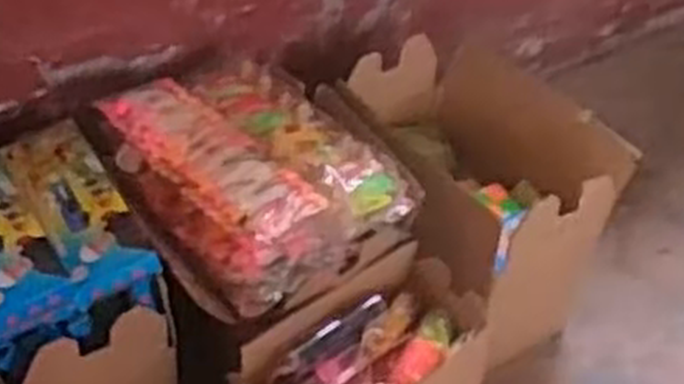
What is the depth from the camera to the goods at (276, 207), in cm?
92.0
